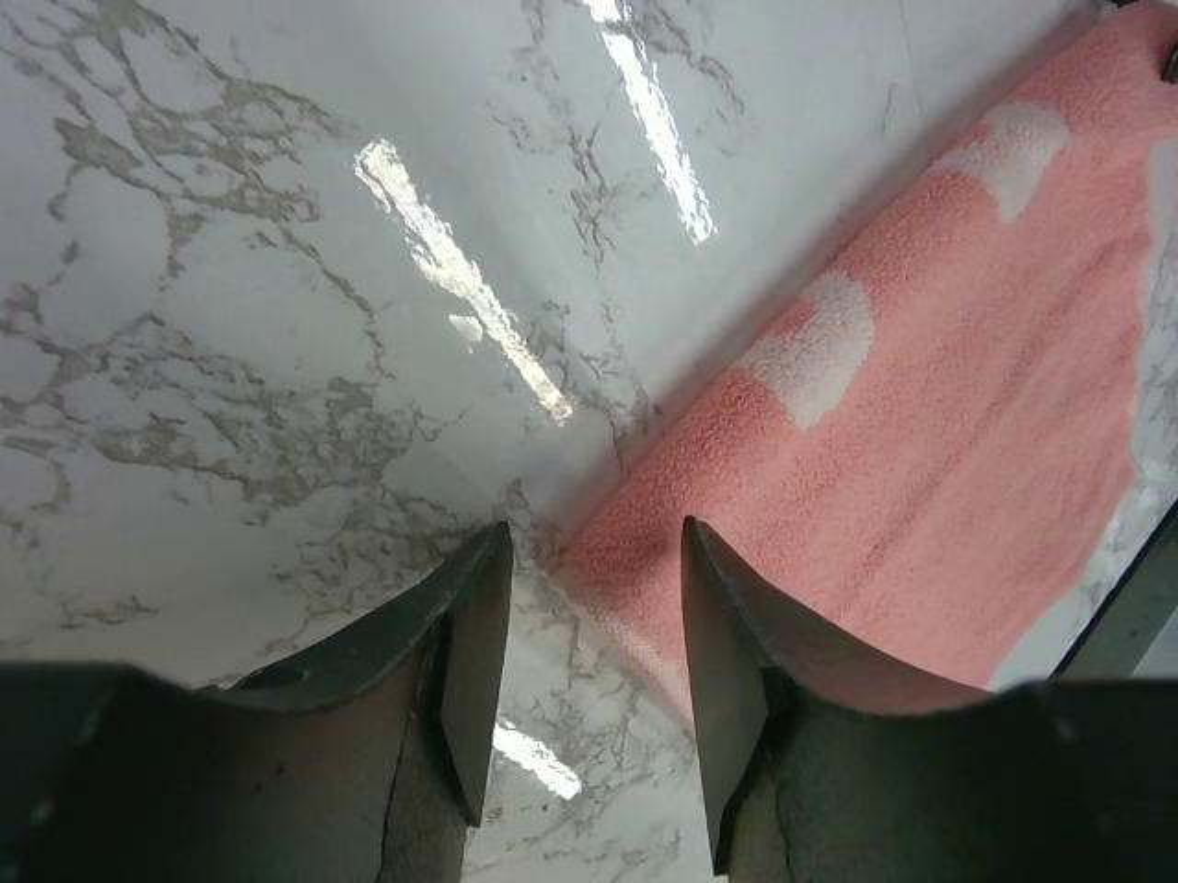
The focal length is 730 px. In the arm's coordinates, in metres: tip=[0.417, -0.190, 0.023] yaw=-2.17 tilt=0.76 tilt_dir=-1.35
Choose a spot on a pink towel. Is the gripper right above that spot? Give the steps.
Pink towel: pixel (910, 455)
Going straight down, the gripper lands at: (558, 511)
Error right in the picture ≈ 0.118 m
Error up in the picture ≈ -0.009 m (measured in the arm's xy plane; from this camera angle, the point appears above the landing spot)
Picture right, in the arm's axes = (cos(yaw), sin(yaw)) = (cos(-2.17), sin(-2.17)) = (-0.564, -0.826)
Picture up, in the arm's axes = (-sin(yaw), cos(yaw)) = (0.826, -0.564)
Move = error right × picture right + error up × picture up = 0.118 × (-0.564, -0.826) + (-0.009) × (0.826, -0.564) = (-0.074, -0.092) m
Target = tip + move = (0.417, -0.190) + (-0.074, -0.092) = (0.343, -0.282) m
Length of the move = √((-0.074)² + (-0.092)²) = 0.118 m
Lined up (within 0.02 m)? 0.118 ≥ 0.02, so no
